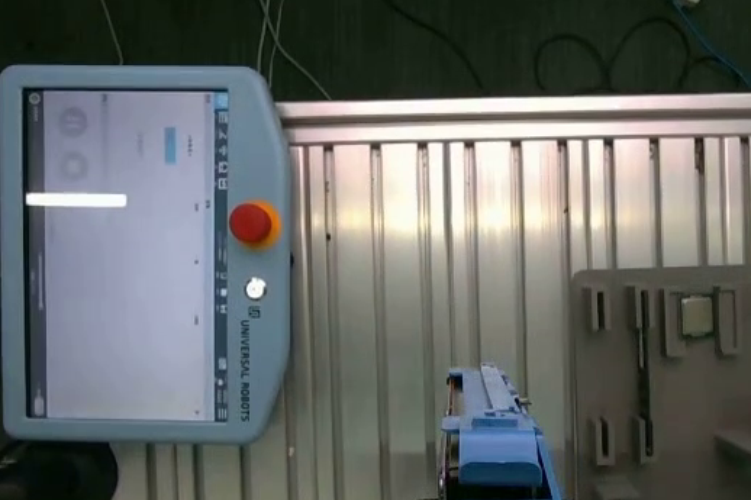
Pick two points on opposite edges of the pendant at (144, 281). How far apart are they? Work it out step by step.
Actual span ≈ 29.3 cm
Edge pixels: (144, 67), (144, 441)
Apparent span = 441 − 67 = 374 px
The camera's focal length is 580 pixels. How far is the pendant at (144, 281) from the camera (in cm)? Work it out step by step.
Distance = focal length × actual span ÷ apparent span = 580 × 29.3 ÷ 374 = 45.4 cm
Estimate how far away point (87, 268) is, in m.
0.45
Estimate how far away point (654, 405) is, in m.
0.49
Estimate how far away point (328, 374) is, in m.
0.49
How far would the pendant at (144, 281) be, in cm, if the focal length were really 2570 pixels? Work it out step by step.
Distance = focal length × actual span ÷ apparent span = 2570 × 29.3 ÷ 374 = 201.3 cm
